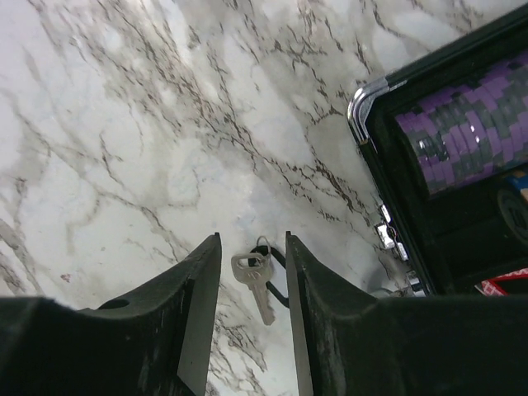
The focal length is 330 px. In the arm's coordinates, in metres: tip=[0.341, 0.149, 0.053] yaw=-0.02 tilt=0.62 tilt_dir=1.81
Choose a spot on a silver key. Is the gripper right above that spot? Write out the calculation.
Silver key: pixel (253, 276)
Where the gripper would land: (267, 216)
Error right in the image ≈ -0.009 m
Error up in the image ≈ -0.039 m
Image right, in the arm's axes = (cos(yaw), sin(yaw)) = (cos(-0.02), sin(-0.02)) = (1.000, -0.020)
Image up, in the arm's axes = (-sin(yaw), cos(yaw)) = (0.020, 1.000)
Move = error right · image right + error up · image up = -0.009 · (1.000, -0.020) + (-0.039) · (0.020, 1.000) = (-0.010, -0.039) m
Goal = tip + move = (0.341, 0.149) + (-0.010, -0.039) = (0.331, 0.110) m
Distance to move = √((-0.010)² + (-0.039)²) = 0.040 m
Lined up (within 0.02 m)? 0.040 ≥ 0.02, so no
